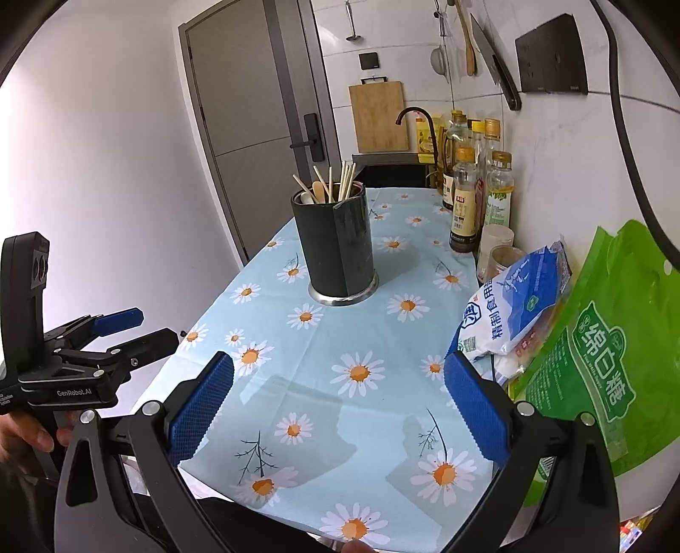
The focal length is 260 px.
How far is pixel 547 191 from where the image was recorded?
235 millimetres

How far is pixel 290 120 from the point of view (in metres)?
1.219

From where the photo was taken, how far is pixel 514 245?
14.66 inches

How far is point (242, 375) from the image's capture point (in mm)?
318

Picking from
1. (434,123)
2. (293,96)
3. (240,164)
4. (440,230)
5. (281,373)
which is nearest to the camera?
(281,373)

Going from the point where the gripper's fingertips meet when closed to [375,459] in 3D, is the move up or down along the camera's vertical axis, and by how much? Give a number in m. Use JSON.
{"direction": "down", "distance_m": 0.136}

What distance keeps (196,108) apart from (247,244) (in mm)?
1092

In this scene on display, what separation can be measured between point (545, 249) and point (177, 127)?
1880 mm

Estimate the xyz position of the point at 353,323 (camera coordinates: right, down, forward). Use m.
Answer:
(0.023, 0.059, 0.366)

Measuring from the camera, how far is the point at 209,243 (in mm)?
1699

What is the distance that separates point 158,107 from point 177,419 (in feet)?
5.948

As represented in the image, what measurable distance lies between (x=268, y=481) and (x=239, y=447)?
5.5 centimetres

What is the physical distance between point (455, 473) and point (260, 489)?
0.626 feet

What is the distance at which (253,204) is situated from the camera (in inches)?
64.37

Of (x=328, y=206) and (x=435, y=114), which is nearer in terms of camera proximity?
(x=328, y=206)

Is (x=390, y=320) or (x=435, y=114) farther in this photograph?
(x=435, y=114)

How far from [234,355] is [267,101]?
55.47 inches

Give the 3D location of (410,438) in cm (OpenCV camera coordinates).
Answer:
(7.4, 15.7, 22.1)

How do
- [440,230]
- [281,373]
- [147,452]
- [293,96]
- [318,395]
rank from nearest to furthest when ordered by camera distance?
1. [147,452]
2. [318,395]
3. [281,373]
4. [440,230]
5. [293,96]

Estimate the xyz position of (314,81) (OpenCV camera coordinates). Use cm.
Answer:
(-11.9, -102.2, 104.5)

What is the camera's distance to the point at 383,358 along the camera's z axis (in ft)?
1.017

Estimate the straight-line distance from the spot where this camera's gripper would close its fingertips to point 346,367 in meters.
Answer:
0.192

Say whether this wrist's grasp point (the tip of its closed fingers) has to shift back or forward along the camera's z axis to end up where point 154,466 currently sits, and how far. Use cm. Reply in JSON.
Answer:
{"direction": "back", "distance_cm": 8.8}

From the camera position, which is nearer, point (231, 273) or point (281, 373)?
point (281, 373)

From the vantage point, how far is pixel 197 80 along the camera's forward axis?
111.4cm

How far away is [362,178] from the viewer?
1071 mm

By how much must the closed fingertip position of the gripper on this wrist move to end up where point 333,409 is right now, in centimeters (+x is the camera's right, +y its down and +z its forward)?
(-0.6, 10.4, 13.4)
